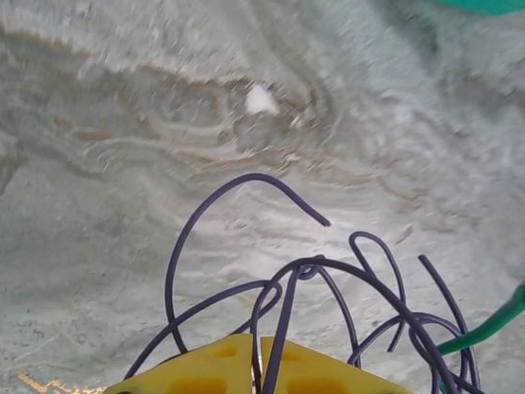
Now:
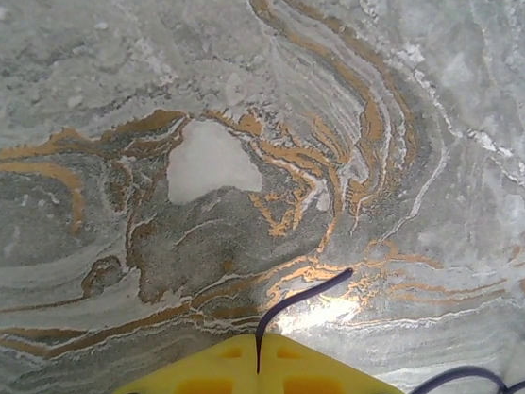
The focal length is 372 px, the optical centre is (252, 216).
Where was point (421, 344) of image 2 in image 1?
[343, 198]
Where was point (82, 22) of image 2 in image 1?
[220, 42]
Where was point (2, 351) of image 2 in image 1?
[186, 162]
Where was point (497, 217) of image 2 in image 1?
[363, 144]
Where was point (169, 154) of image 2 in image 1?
[246, 93]
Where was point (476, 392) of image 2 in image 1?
[369, 229]
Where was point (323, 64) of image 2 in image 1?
[295, 71]
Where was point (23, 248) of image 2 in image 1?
[197, 119]
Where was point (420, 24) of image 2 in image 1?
[325, 62]
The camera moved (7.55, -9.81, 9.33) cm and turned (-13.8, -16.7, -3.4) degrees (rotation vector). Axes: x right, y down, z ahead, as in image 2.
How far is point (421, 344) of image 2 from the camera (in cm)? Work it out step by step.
In image 1: (343, 198)
Lens distortion: small
Without the rotation = (343, 198) rotated by (13.8, 16.7, 3.4) degrees = (482, 106)
Shift in y = 106 - 344 = -238 px
Pixels from centre = 106 - 216 = -110 px
Depth = (focal length * move down - pixels from centre * move ahead) / shift = (372 * (-9.81) - (-110) * 9.33) / (-238) = (-3649.32 - (-1026.3)) / (-238) = -2623.02 / (-238) = 11.0 cm
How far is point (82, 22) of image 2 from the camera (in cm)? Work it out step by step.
In image 1: (220, 42)
Lens distortion: small
Without the rotation = (220, 42) rotated by (13.8, 16.7, 3.4) degrees = (350, -89)
Shift in x = 350 - 82 = 268 px
Pixels from centre = 350 - 252 = 98 px
Depth = (focal length * move right - pixels from centre * move ahead) / shift = (372 * 7.55 - 98 * 9.33) / 268 = (2808.6 - 914.34) / 268 = 1894.26 / 268 = 7.1 cm
